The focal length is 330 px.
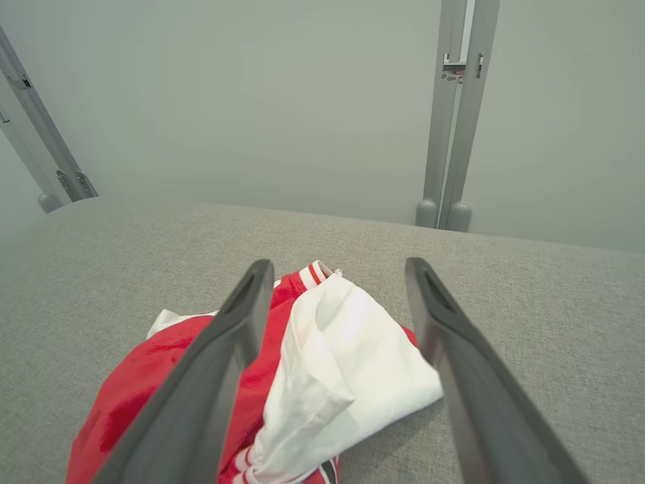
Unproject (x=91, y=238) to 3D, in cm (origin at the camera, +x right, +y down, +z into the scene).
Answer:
(-30.1, -0.4, 43.0)

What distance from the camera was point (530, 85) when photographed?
487mm

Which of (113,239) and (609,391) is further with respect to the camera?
(113,239)

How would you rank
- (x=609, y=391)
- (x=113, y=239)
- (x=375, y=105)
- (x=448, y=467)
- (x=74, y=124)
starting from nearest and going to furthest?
(x=448, y=467) → (x=609, y=391) → (x=113, y=239) → (x=375, y=105) → (x=74, y=124)

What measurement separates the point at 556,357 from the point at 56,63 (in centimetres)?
105.4

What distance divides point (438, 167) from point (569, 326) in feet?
1.336

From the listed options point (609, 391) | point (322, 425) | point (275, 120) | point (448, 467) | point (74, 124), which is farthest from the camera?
point (74, 124)

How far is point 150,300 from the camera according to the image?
1.069 ft

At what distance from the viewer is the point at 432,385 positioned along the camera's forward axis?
8.01 inches

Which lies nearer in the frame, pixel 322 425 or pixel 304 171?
pixel 322 425

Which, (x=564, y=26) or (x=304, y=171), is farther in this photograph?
(x=304, y=171)

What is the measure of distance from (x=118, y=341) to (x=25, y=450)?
3.71 inches

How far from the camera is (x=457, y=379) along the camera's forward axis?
0.071 m

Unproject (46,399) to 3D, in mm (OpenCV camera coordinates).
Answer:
(-217, 124, 254)

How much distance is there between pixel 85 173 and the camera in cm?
95.3

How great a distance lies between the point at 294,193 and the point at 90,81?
0.532m

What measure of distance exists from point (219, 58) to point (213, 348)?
26.67 inches

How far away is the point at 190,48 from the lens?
622 mm

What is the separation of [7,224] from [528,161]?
1124mm

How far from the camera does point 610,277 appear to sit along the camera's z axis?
12.10 inches

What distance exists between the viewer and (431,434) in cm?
20.7

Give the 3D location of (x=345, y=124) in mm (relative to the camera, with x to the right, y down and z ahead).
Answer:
(43, -220, 618)

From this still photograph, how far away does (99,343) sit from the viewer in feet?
0.952
